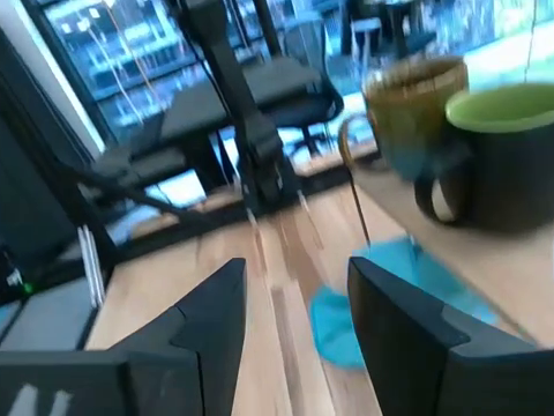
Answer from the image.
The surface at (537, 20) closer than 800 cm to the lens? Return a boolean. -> true
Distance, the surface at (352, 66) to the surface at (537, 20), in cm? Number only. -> 174.3
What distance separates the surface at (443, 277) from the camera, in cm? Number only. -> 44.9
